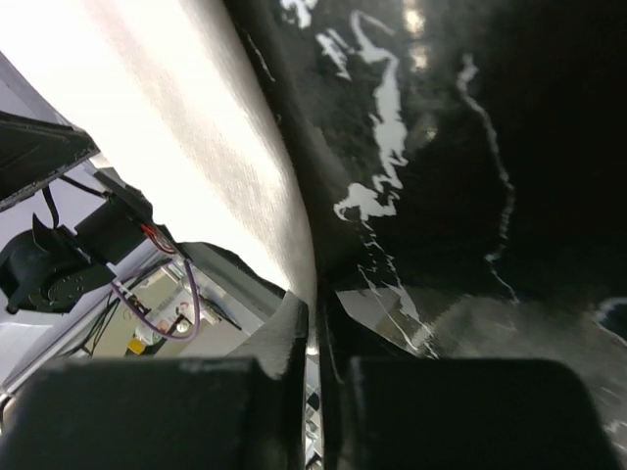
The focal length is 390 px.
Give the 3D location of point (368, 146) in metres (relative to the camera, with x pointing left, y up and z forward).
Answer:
(-0.009, 0.017, 0.069)

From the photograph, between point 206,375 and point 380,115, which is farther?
point 380,115

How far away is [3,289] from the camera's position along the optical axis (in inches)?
15.00

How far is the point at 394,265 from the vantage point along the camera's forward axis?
0.097m

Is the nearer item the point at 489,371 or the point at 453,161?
the point at 489,371

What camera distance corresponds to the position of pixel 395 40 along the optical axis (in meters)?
0.049

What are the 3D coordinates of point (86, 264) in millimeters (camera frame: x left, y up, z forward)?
(248, -28, 409)

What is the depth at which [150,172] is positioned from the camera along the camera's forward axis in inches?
5.88

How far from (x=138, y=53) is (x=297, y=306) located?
0.077m

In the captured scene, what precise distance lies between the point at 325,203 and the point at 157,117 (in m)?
0.051

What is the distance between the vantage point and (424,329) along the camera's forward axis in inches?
4.47

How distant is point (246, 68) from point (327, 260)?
0.071m

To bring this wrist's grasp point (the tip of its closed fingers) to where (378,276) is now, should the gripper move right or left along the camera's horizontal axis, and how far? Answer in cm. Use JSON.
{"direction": "right", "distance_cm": 1.9}

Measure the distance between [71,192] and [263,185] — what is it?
71.3 centimetres

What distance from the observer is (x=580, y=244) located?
0.052 meters

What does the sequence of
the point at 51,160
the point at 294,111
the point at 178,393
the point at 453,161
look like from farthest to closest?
the point at 51,160 → the point at 294,111 → the point at 453,161 → the point at 178,393

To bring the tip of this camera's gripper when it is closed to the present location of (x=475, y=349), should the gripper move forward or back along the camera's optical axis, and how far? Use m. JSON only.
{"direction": "back", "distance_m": 0.050}

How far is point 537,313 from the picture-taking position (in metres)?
0.070

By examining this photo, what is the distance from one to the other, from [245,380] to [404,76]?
43 millimetres

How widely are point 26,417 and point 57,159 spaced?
291 millimetres

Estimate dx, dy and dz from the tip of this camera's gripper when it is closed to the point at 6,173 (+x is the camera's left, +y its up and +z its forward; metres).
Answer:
(0.209, 0.064, 0.107)

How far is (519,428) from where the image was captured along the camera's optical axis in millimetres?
30

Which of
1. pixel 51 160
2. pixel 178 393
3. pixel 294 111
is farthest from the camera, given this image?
pixel 51 160

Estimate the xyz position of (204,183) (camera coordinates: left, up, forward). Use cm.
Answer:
(3.2, 1.6, 10.7)

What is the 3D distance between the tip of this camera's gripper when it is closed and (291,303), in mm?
32

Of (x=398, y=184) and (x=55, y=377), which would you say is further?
(x=398, y=184)

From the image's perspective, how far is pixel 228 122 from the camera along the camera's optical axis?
0.086 metres
